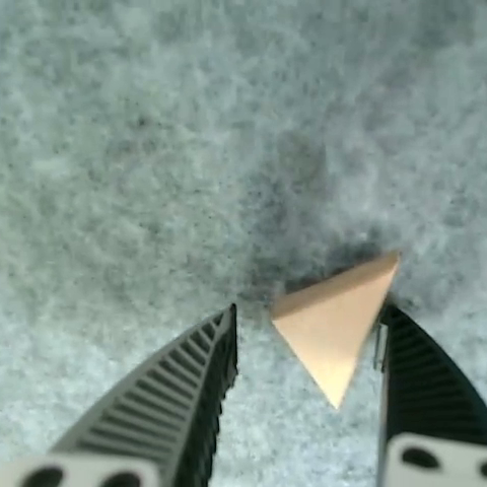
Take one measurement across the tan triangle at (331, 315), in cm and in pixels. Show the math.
Physical span ~ 2.4 cm
Endpoints: (284, 295), (369, 331)
Span in the image = sqrt((369 - 284)**2 + (331 - 295)**2) = 92 px
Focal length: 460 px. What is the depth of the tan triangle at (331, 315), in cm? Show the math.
Distance from the camera = focal length * physical span / span in the image = 460 * 2.4 / 92 = 12.0 cm
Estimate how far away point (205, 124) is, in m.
0.10
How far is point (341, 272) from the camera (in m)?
0.12
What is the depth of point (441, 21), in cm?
8.9
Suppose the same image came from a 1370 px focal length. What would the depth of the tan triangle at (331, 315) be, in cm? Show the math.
Distance from the camera = focal length * physical span / span in the image = 1370 * 2.4 / 92 = 35.7 cm
